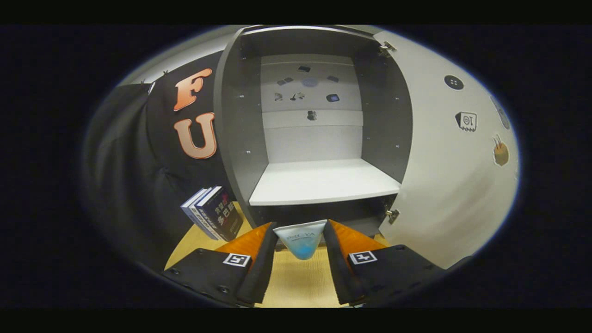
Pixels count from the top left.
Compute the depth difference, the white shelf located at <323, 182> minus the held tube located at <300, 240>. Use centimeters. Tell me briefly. by 25 cm
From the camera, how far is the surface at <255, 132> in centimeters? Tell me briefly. 42 cm or so.
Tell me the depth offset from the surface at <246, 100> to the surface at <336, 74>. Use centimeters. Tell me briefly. Approximately 10 cm.
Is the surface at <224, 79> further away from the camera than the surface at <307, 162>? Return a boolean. false
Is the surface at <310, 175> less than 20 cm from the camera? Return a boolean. false
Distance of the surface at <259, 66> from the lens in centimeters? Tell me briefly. 39 cm.
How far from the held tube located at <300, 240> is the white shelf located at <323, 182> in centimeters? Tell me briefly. About 26 cm apart.
